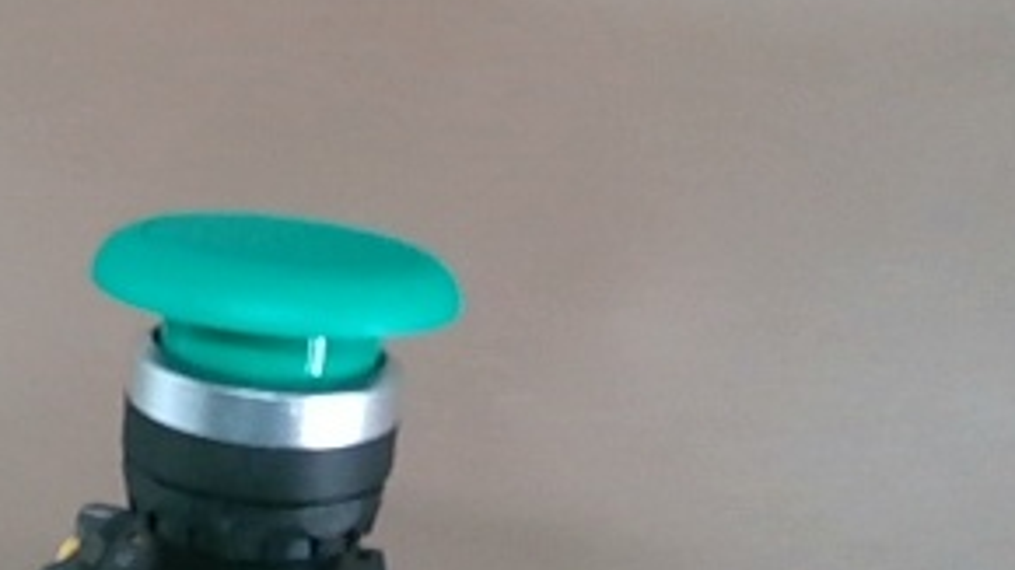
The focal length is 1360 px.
Operator: How long is the green-capped button near (271, 302), measured along its longest visible side?
Robot: 0.038 m
